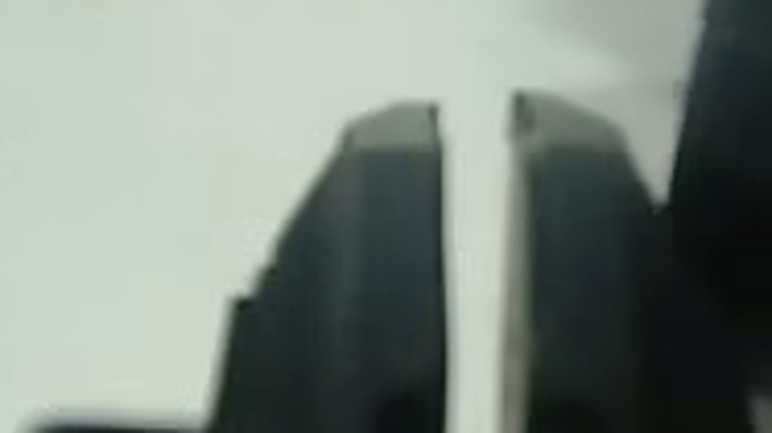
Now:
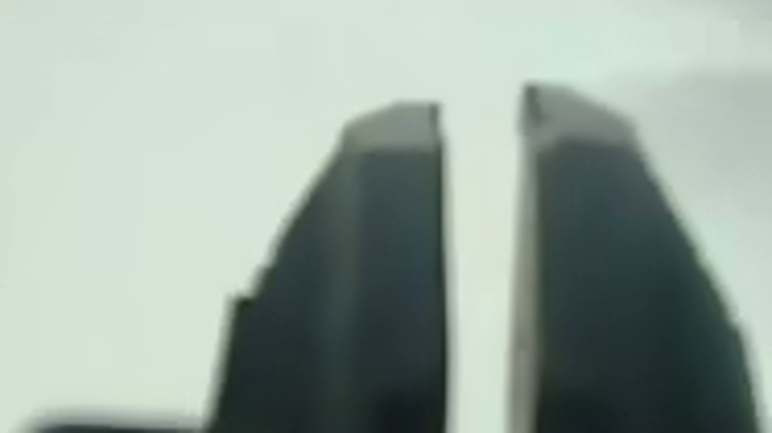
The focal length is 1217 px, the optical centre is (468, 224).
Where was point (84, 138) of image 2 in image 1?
[165, 332]
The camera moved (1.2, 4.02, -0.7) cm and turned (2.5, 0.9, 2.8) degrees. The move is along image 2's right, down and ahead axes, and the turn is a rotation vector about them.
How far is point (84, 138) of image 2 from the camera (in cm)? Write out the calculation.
Match in image 1: (165, 332)
Lens distortion: small
With the camera's turn undone = (165, 332) rotated by (-2.5, -0.9, -2.8) degrees = (150, 402)
Disparity in y = 402 - 138 = 264 px
Pixels from centre = 402 - 224 = 178 px
Depth = (focal length * move down - pixels from centre * move ahead) / disparity = (1217 * 4.02 - 178 * (-0.7)) / 264 = (4892.34 - (-124.6)) / 264 = 5016.94 / 264 = 19.0 cm
